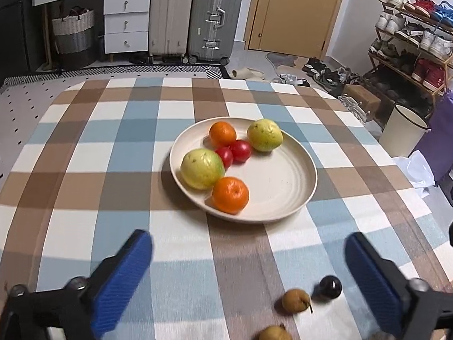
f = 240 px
The large yellow-green fruit seen at (203, 168) is approximately 1.9 inches in width.
The distance between the lens and the white plate is 13.2 inches.
